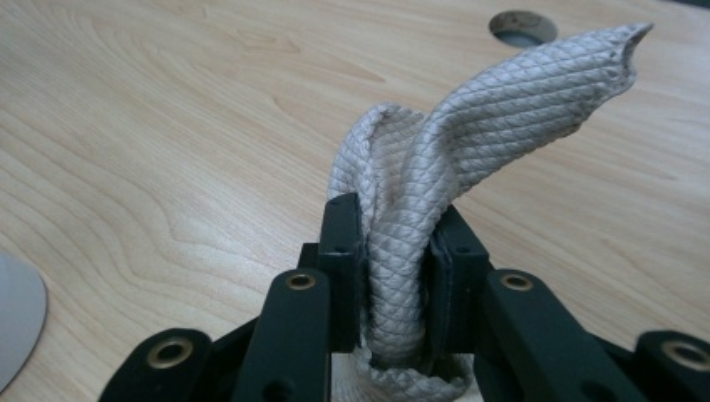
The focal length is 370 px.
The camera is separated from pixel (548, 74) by 7.2 centimeters.
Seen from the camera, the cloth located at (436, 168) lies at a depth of 8.4 centimeters.
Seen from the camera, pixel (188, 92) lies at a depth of 25.2 centimeters.
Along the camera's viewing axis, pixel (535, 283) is 6.9 centimeters out.
